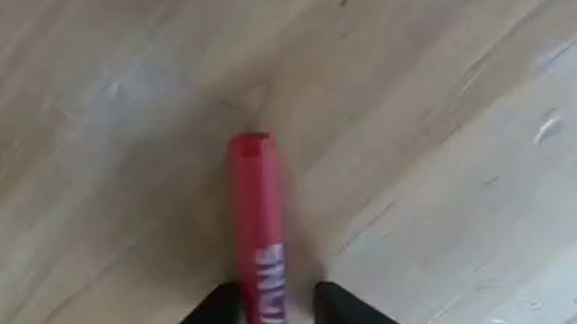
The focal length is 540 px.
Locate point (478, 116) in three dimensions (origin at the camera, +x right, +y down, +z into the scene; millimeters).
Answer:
(36, -8, 109)

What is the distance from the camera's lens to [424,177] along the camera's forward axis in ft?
0.362

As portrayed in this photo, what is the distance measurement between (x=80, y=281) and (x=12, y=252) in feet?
0.048

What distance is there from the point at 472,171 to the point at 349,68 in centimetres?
3.3

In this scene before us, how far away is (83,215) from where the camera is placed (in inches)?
4.00

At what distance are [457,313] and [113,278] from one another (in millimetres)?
75

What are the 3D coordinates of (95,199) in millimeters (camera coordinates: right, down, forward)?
(-38, 7, 101)

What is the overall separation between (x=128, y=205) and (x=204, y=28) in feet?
0.119

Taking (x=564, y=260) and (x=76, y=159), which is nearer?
(x=76, y=159)

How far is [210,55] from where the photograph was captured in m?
0.098

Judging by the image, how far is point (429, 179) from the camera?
0.363 feet

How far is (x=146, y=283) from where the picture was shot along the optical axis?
0.107m

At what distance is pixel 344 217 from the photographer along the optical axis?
110 mm

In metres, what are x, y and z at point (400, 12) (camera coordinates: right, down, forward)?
(0.020, -0.027, 0.102)

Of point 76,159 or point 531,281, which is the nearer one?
point 76,159

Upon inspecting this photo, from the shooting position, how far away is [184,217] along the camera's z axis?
0.344 ft

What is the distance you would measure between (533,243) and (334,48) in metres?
0.060

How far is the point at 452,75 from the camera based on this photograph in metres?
0.106

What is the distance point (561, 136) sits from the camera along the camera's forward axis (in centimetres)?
11.3

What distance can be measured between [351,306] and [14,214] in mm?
66
